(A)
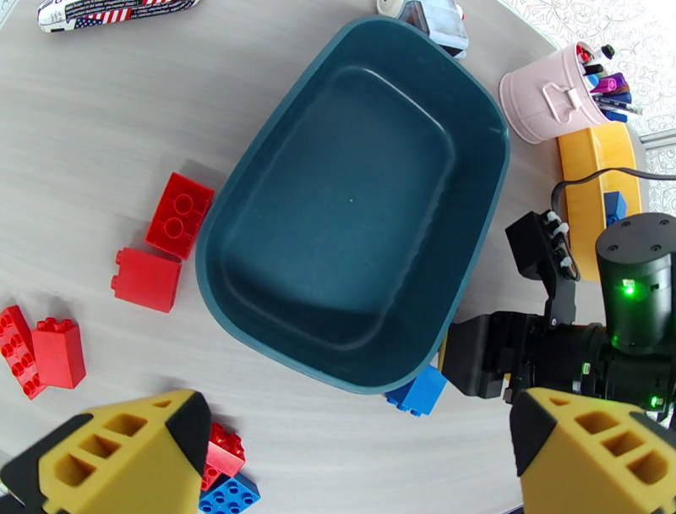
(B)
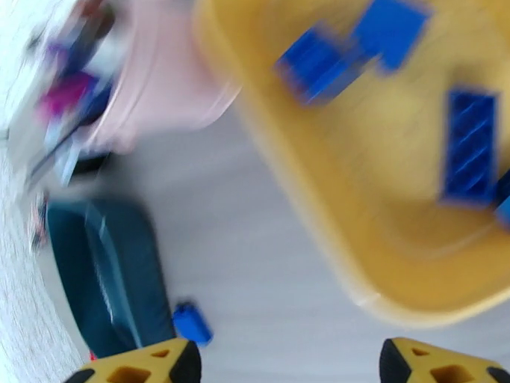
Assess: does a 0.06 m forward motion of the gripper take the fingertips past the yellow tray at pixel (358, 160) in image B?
no
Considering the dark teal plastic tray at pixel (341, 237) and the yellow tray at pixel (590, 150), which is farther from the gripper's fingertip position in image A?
the yellow tray
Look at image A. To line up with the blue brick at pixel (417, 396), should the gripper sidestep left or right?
right
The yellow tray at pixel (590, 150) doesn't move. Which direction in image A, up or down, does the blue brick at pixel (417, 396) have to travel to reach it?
up
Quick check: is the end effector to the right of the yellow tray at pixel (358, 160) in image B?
no
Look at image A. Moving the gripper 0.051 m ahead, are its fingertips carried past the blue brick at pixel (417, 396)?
no
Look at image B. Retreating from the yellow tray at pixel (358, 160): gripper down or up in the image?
down
